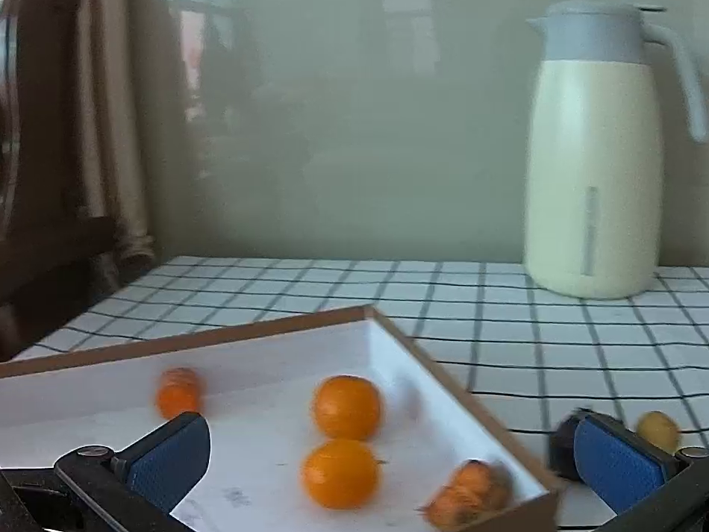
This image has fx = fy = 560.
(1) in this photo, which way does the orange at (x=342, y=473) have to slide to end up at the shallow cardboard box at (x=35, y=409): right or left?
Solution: left
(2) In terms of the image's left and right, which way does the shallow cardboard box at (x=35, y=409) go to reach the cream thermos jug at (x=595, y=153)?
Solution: right
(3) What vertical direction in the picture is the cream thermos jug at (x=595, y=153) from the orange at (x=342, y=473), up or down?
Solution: up
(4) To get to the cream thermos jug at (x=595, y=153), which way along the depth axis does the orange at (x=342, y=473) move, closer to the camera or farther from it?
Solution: farther
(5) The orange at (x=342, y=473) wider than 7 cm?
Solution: Nope
